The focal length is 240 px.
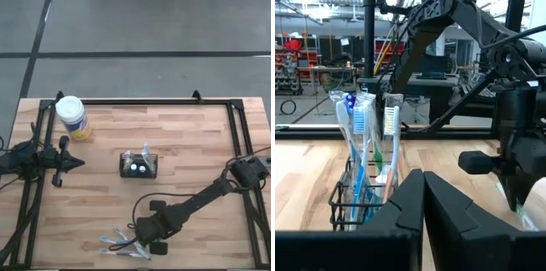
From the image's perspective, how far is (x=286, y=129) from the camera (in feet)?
2.506

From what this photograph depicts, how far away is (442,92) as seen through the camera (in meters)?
1.142

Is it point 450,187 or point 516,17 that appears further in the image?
point 516,17

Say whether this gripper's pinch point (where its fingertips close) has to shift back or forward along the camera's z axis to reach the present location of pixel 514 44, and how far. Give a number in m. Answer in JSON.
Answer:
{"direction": "forward", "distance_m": 0.261}

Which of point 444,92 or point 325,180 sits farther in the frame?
point 444,92

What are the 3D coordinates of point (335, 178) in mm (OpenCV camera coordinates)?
(-162, 92, 519)

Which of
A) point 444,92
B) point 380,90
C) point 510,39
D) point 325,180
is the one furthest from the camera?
point 444,92

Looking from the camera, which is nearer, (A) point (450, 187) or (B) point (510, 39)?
(A) point (450, 187)

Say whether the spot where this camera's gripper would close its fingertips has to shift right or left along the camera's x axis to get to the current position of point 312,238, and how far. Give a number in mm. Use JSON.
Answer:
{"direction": "left", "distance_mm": 20}

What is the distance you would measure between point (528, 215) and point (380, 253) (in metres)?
0.460

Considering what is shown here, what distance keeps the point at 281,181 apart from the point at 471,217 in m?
0.520

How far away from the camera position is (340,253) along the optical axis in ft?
0.115

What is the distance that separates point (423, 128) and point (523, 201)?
0.414 meters

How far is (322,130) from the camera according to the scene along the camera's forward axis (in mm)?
759

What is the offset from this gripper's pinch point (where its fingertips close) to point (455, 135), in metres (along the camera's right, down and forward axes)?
(0.135, -0.019, 0.670)

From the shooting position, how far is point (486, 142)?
76.0 centimetres

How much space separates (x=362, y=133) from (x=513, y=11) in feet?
2.022

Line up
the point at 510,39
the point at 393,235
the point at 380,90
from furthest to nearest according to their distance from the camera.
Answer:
the point at 380,90 > the point at 510,39 > the point at 393,235

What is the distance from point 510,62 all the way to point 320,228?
388mm

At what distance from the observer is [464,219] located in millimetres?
64

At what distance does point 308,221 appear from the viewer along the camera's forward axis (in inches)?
15.30

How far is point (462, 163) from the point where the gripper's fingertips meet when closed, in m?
0.330

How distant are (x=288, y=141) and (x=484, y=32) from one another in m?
0.600

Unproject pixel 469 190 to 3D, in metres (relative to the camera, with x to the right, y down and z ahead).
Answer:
(0.118, 0.112, 0.495)

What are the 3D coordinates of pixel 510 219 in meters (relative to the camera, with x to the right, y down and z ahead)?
(0.167, 0.141, 0.414)

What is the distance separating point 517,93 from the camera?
36.4 centimetres

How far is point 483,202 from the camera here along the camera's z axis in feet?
1.506
